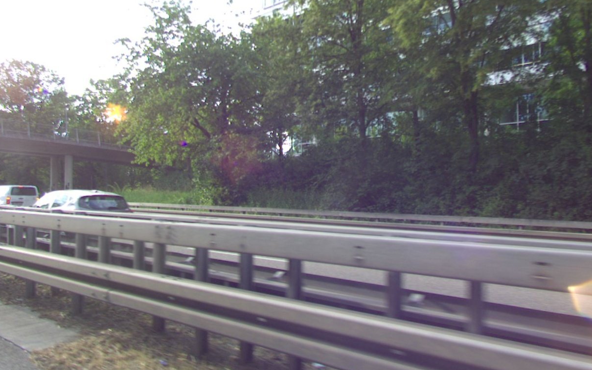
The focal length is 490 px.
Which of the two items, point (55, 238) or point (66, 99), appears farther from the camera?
point (66, 99)

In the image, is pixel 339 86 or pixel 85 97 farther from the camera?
pixel 85 97

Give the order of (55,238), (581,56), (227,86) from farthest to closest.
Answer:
1. (227,86)
2. (581,56)
3. (55,238)

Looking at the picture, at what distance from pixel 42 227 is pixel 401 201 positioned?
1468 centimetres

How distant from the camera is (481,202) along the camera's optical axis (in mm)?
16209

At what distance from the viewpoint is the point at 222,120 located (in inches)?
954

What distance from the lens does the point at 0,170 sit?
50.6 meters

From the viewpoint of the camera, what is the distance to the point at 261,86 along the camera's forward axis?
2393 cm

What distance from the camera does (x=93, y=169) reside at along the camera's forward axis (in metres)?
53.1

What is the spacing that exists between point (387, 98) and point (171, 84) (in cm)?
946

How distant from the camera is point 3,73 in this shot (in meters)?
47.5

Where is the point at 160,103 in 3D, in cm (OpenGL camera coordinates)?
(-652, 381, -2328)

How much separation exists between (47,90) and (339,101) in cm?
4150

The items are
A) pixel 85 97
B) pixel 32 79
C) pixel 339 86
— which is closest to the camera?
pixel 339 86

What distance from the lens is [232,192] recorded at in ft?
82.0

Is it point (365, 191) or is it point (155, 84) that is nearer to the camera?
point (365, 191)

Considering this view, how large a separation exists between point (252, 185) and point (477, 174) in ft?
45.5

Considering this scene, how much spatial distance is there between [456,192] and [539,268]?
6.72 metres

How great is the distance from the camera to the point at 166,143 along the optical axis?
28.0 metres

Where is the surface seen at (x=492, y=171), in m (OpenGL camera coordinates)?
(6.27, 0.43, -15.69)

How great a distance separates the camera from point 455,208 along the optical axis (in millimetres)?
16908

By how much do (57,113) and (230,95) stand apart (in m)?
35.1

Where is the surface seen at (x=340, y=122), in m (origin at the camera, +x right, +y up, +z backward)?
(1.78, 2.46, -19.73)
